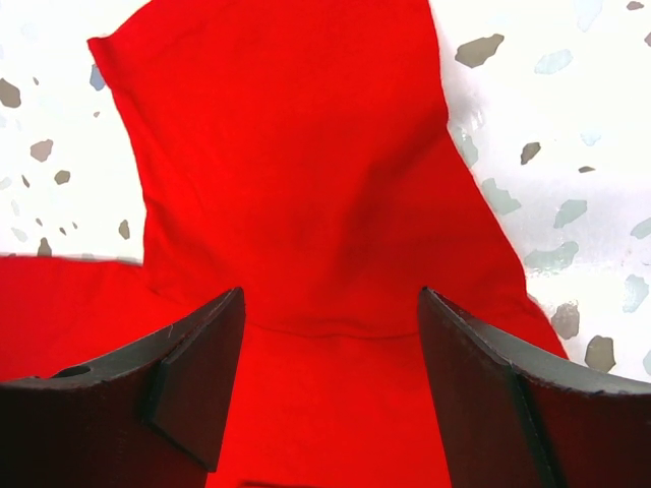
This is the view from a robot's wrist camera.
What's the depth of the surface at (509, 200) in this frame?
~17.7 centimetres
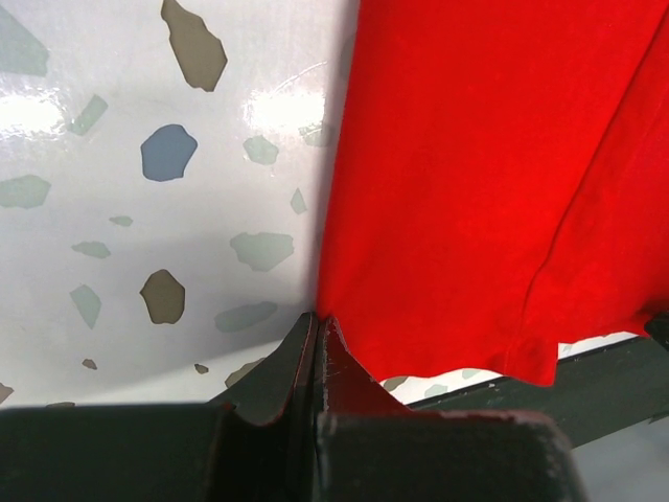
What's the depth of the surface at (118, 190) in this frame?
~10.2 centimetres
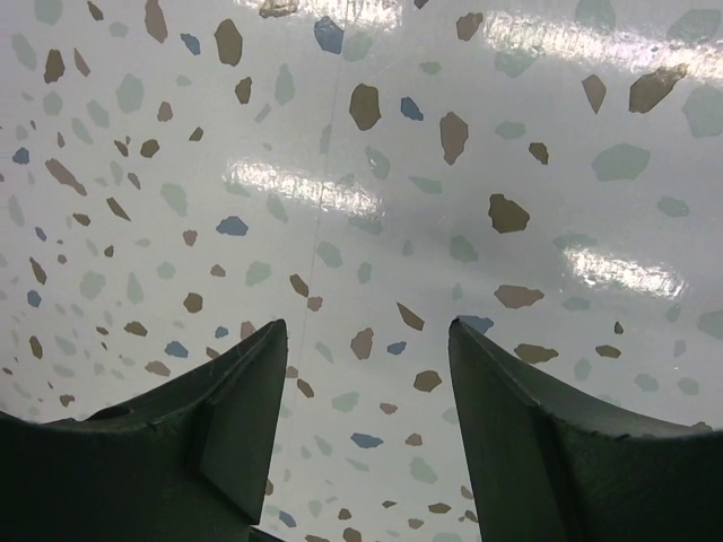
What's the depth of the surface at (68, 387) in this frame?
~34.0 centimetres
